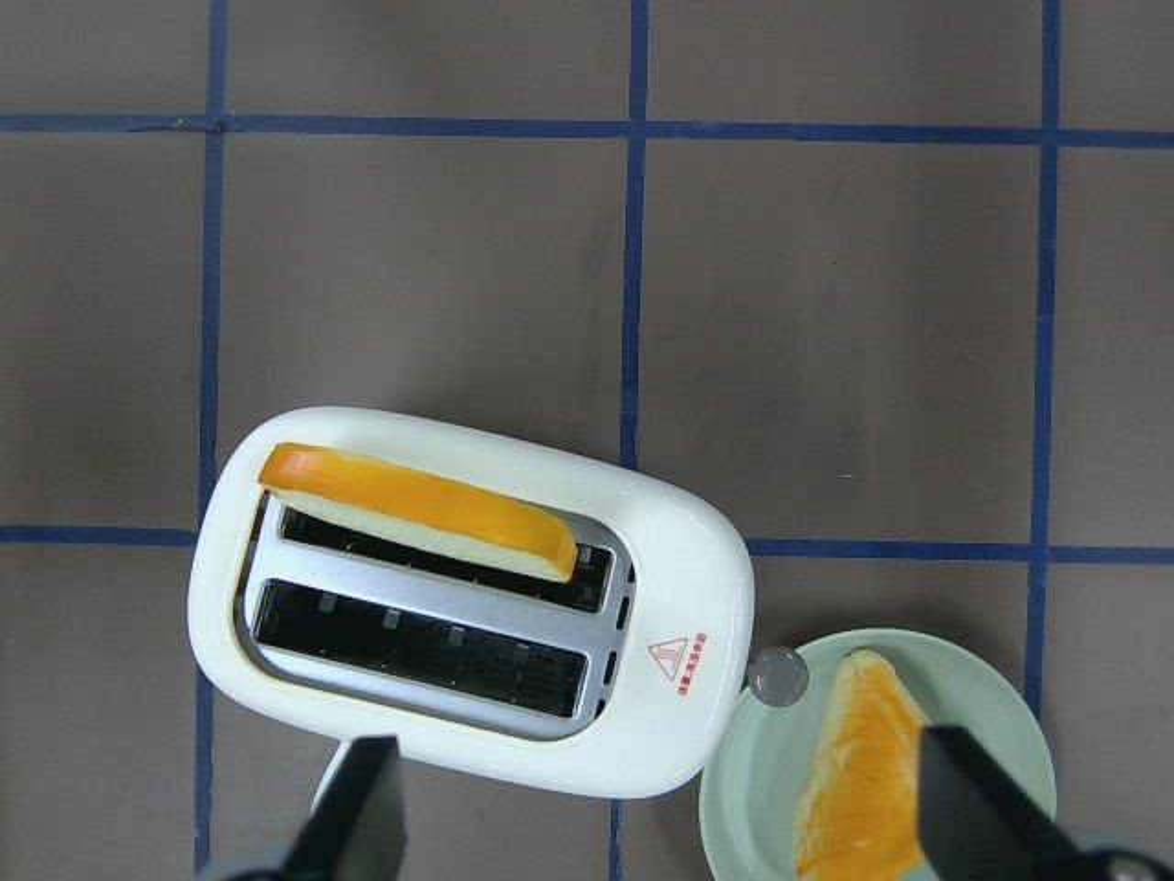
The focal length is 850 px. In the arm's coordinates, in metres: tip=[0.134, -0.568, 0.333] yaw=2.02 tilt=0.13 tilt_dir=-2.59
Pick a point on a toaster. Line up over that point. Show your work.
Toaster: pixel (593, 683)
Going straight down, the gripper lands at: (630, 604)
Error right in the picture ~ -0.015 m
Error up in the picture ~ -0.032 m
Picture right, in the arm's axes = (cos(yaw), sin(yaw)) = (cos(2.02), sin(2.02)) = (-0.434, 0.901)
Picture up, in the arm's axes = (-sin(yaw), cos(yaw)) = (-0.901, -0.434)
Move = error right * picture right + error up * picture up = -0.015 * (-0.434, 0.901) + (-0.032) * (-0.901, -0.434) = (0.035, 0.000) m
New position = tip + move = (0.134, -0.568) + (0.035, 0.000) = (0.169, -0.568) m
Distance to move = sqrt(0.035**2 + 0.000**2) = 0.035 m
Lined up to begin with (within 0.02 m)? 0.035 >= 0.02, so no
